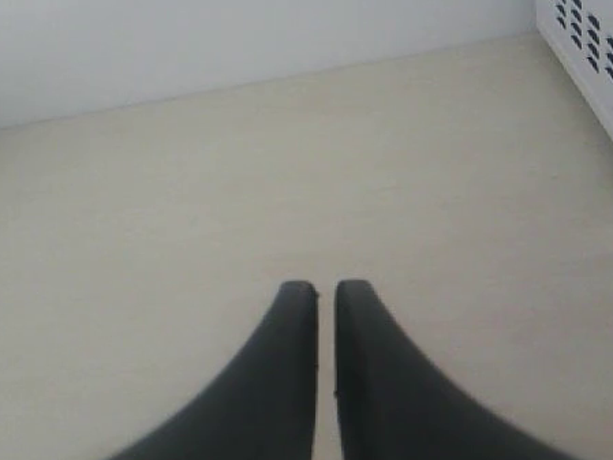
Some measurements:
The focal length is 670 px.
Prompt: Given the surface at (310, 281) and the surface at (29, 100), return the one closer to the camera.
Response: The surface at (310, 281)

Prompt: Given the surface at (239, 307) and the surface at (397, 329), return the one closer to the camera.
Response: The surface at (397, 329)

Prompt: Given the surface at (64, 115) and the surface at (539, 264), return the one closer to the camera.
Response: The surface at (539, 264)

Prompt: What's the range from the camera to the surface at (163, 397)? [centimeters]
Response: About 37.7 centimetres

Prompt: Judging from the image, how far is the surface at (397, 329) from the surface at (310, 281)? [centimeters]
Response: About 33.2 centimetres

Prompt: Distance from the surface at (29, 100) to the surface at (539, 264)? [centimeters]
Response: About 55.7 centimetres

